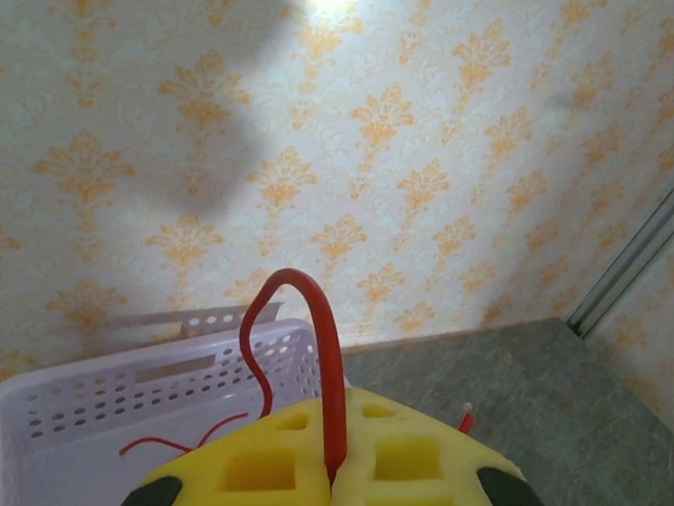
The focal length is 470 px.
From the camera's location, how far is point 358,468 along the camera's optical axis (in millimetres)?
64

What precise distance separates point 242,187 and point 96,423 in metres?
0.229

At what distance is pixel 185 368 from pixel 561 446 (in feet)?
1.391

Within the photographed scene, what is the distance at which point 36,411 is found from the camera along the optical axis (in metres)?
0.341

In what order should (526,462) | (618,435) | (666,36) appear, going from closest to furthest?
(666,36), (526,462), (618,435)

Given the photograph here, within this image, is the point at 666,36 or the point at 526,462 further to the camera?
the point at 526,462

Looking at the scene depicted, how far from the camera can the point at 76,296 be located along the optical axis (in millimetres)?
369

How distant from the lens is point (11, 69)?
25.6cm

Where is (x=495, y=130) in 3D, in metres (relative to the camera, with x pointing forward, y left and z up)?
(0.431, -0.147, 0.114)

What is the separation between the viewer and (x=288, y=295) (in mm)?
467

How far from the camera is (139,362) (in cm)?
36.9

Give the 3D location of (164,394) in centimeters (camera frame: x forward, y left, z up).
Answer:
(40.7, 15.0, -12.3)

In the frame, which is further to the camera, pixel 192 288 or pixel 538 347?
pixel 538 347

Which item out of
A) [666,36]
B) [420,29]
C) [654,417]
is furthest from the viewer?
[654,417]

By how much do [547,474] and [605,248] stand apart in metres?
0.333

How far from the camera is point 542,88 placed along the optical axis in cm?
41.8

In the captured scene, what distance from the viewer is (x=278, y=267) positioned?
43.7 cm

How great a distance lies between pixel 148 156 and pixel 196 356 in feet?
0.571

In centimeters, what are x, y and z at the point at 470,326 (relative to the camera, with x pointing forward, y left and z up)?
(64.7, -18.5, -10.1)

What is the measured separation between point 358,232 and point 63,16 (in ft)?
0.932

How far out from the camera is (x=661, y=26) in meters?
0.424

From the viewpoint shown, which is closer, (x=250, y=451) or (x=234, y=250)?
(x=250, y=451)

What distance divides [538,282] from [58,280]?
57.4cm
